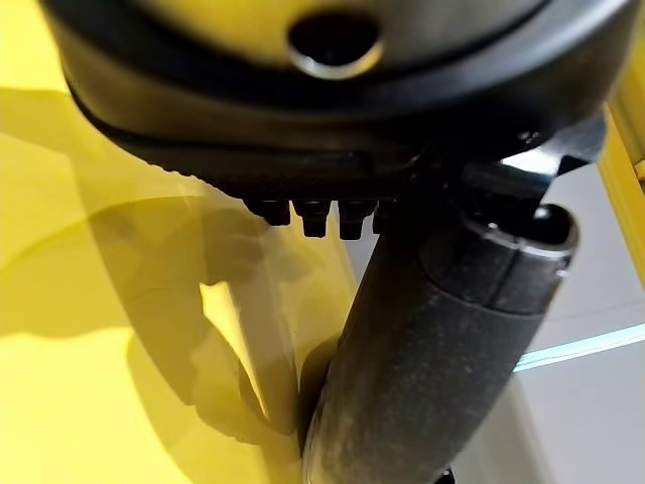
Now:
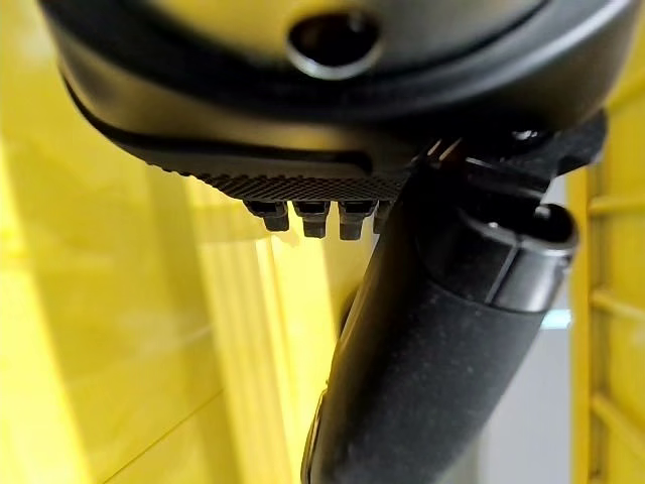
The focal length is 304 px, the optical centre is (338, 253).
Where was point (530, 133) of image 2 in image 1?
on the gripper
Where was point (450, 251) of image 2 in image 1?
on the gripper
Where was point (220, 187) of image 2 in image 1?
on the gripper
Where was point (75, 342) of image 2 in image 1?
out of view
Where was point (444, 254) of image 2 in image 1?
on the gripper
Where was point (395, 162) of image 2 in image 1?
on the gripper
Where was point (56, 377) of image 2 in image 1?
out of view
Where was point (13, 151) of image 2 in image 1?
out of view
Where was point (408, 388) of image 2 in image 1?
on the gripper
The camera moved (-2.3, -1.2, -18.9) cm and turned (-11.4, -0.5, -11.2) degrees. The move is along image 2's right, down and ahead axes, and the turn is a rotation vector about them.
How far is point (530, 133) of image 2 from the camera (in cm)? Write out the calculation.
Match in image 1: it moves with the camera, so can't triangulate
Depth by eye ~ 5.3 cm
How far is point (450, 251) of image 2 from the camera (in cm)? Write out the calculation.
Match in image 1: it moves with the camera, so can't triangulate
Depth by eye ~ 6.2 cm
